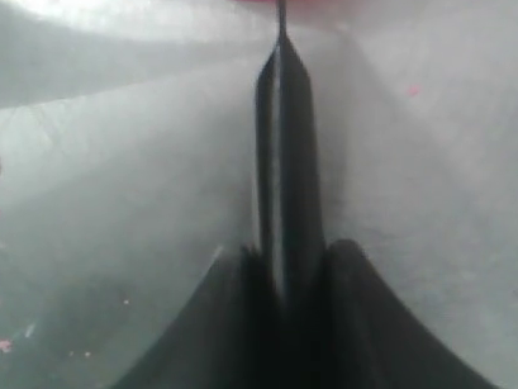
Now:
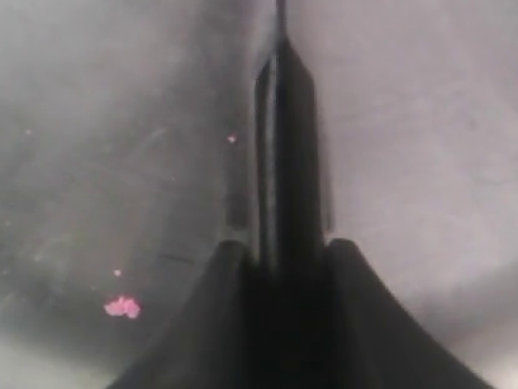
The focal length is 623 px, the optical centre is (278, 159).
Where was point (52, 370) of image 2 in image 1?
out of view
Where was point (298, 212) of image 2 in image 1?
moved
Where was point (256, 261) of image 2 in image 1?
on the gripper
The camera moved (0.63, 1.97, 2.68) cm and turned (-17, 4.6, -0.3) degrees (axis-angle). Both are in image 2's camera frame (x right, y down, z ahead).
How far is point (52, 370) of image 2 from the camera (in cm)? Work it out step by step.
Same point in image 1: out of view, so can't triangulate
Depth by eye ~ 13.3 cm
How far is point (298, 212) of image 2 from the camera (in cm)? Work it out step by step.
Same point in image 1: it moved, so can't triangulate
Depth by eye ~ 11.4 cm
